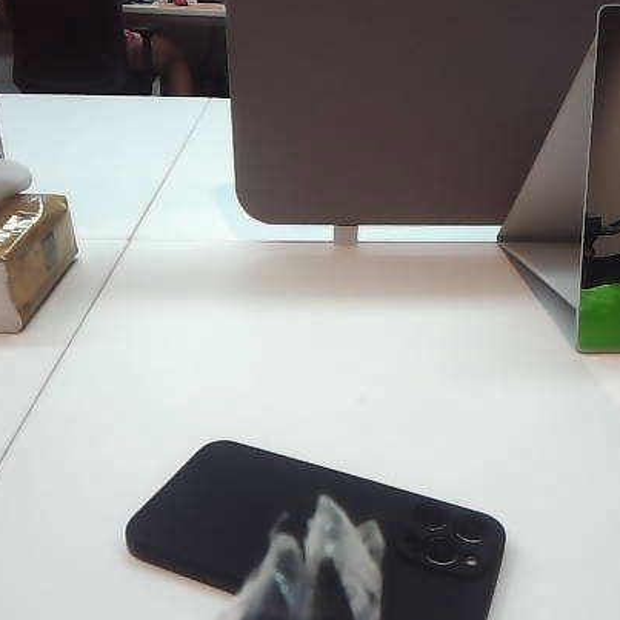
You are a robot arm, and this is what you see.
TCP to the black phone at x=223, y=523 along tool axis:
16.5 cm
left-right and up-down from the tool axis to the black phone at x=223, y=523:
6.0 cm to the left and 16.4 cm down
